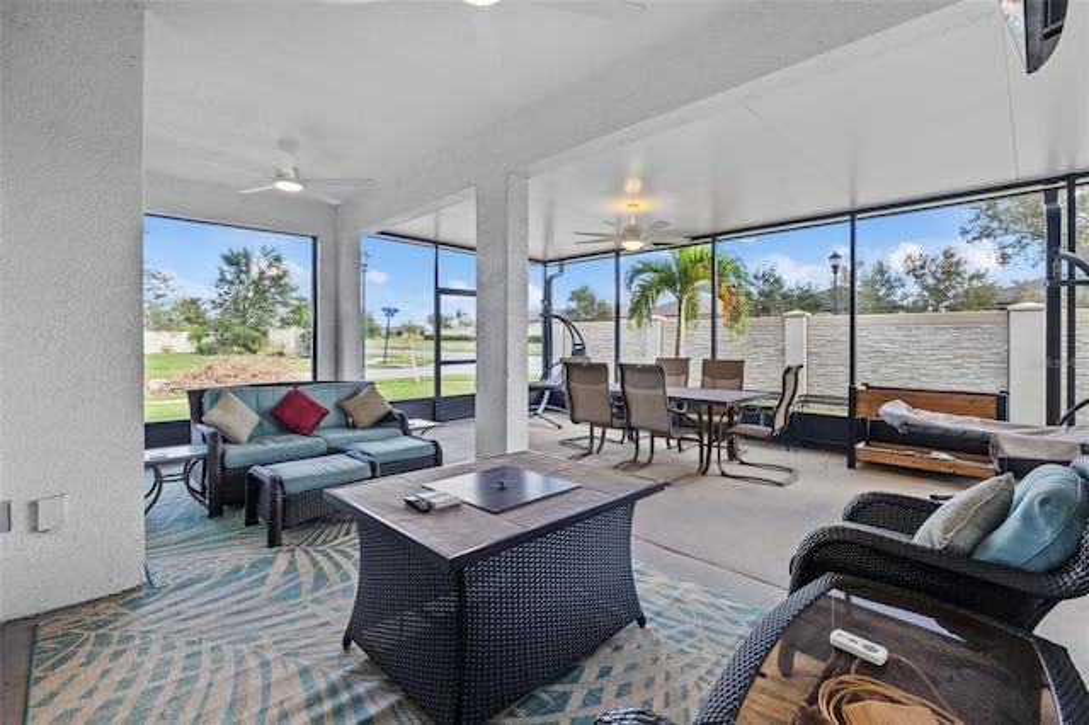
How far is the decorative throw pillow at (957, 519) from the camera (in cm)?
158.8
